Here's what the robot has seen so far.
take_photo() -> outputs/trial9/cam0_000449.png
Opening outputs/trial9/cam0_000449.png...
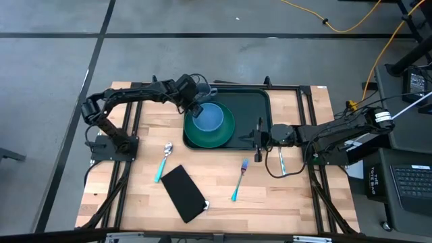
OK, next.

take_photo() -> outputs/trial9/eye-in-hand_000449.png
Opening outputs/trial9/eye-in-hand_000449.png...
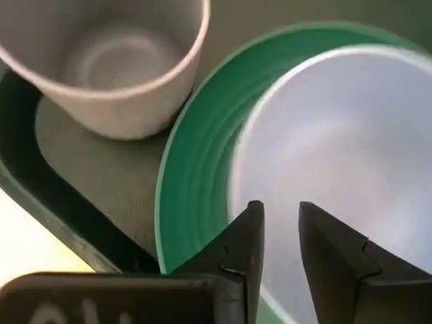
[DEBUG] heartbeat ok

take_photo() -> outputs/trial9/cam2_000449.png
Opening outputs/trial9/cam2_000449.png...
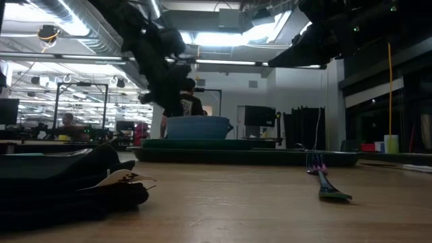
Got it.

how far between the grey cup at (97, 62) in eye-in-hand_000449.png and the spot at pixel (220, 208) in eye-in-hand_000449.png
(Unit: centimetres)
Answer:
13.3
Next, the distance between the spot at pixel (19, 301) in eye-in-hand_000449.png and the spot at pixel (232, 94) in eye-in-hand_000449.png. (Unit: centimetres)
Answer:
17.5
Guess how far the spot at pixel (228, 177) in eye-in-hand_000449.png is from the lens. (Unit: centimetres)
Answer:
20.3
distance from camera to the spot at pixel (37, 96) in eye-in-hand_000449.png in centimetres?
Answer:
20.4
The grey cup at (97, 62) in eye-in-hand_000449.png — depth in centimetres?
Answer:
21.2
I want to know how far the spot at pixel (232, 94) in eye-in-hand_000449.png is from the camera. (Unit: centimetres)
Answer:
19.9
